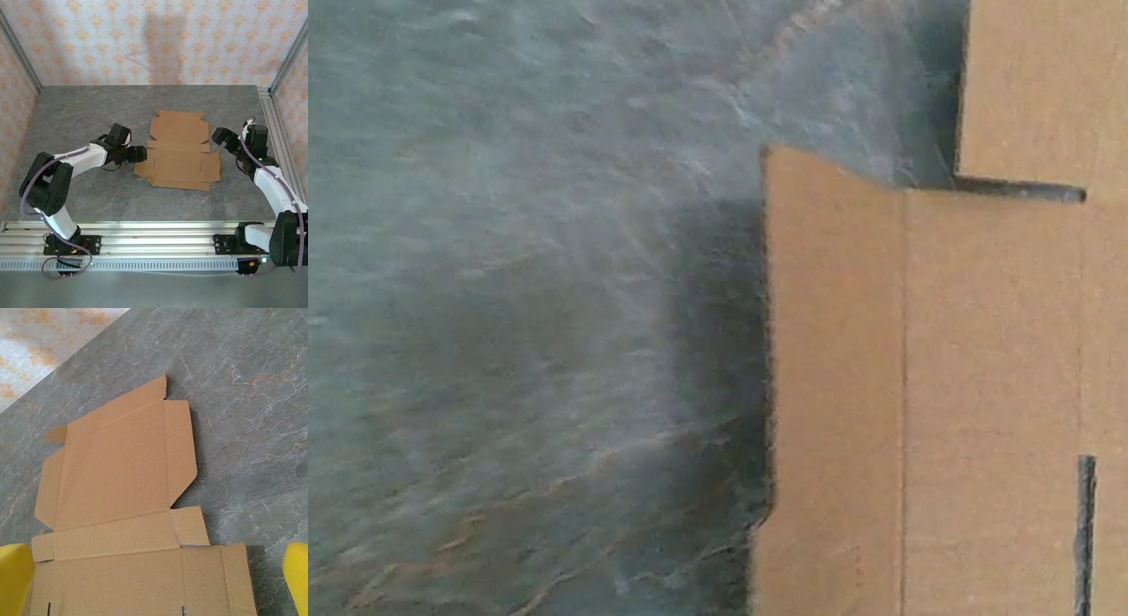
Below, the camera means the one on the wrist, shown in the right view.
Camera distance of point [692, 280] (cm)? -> Estimated at 12 cm.
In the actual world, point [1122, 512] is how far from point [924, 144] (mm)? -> Around 86 mm.
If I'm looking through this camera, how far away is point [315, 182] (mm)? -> Looks like 110 mm.
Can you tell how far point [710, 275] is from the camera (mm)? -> I'd estimate 126 mm.
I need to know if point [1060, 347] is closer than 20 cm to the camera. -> yes
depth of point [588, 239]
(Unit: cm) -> Roughly 12 cm from the viewpoint.
